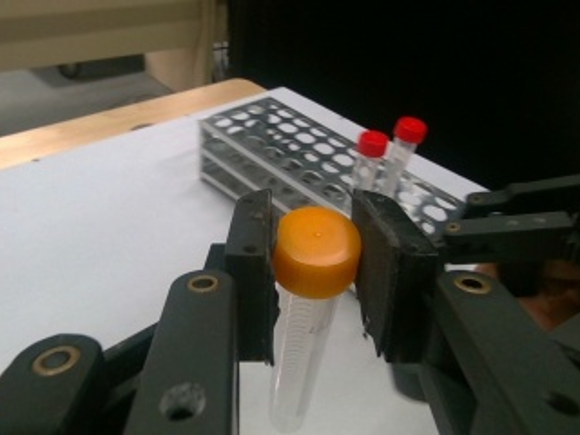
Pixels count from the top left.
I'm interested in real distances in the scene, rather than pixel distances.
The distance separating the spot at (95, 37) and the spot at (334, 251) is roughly 174 centimeters.
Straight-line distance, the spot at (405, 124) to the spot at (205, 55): 170 centimeters.
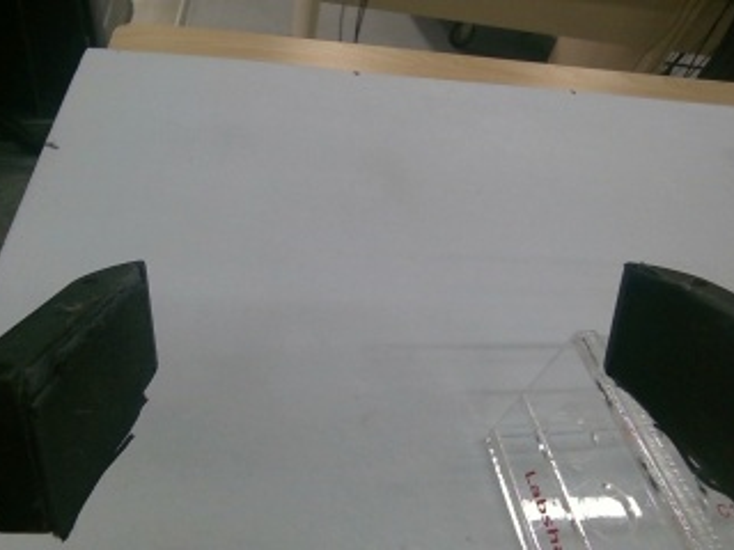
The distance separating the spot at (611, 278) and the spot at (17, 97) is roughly 144 centimeters.
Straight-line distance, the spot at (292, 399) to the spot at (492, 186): 20 centimeters.
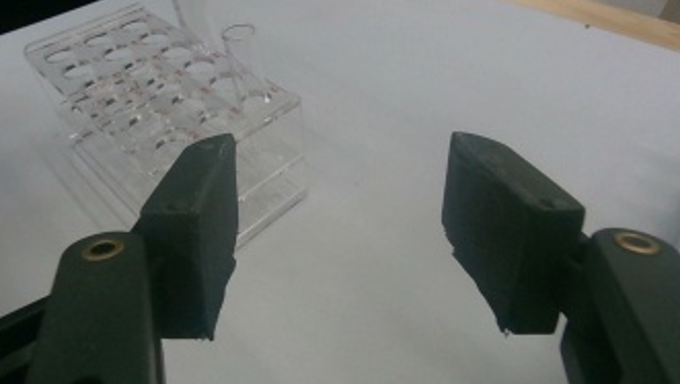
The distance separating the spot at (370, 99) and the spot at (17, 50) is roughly 32 centimeters.
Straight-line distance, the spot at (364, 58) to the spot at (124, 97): 21 centimeters.
